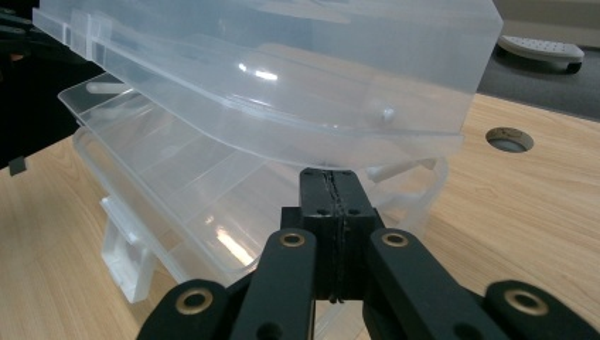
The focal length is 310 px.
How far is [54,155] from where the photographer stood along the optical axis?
483mm

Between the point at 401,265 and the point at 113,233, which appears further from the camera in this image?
the point at 113,233

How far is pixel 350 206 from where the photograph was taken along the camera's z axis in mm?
86

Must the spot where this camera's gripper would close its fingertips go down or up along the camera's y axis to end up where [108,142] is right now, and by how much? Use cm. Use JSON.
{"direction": "up", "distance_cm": 3.2}

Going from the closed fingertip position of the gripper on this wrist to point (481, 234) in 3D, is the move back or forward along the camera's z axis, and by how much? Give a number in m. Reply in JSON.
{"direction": "forward", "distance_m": 0.168}

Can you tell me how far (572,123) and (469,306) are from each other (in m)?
0.448

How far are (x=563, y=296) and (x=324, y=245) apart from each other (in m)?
0.259

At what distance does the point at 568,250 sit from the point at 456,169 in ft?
0.397

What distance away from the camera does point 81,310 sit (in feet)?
0.913

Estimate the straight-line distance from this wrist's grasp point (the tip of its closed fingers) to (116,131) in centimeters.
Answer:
25.9

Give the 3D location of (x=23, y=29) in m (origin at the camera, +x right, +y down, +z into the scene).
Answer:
(-0.245, -0.125, 0.272)

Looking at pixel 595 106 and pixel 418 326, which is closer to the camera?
pixel 418 326

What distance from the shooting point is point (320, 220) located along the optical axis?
0.265 ft

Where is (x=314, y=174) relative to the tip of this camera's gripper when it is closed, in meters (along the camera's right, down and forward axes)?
(-0.003, -0.005, 0.002)

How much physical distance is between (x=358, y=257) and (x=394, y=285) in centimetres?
2.2

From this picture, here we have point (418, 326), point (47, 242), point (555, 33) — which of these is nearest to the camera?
point (418, 326)

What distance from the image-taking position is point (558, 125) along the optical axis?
374 millimetres

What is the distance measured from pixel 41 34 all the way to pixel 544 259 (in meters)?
0.477

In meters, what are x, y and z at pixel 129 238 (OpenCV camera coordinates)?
(-0.120, 0.049, 0.215)

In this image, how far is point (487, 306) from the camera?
0.186 ft

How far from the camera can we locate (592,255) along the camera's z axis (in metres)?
0.253

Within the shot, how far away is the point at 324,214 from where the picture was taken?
8.3cm

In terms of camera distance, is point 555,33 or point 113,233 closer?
point 113,233

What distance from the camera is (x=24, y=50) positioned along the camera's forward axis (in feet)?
0.862

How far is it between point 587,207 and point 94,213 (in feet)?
1.732

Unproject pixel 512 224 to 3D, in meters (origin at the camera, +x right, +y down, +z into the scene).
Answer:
(0.199, 0.051, 0.284)

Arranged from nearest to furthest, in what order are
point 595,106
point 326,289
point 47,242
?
1. point 326,289
2. point 47,242
3. point 595,106
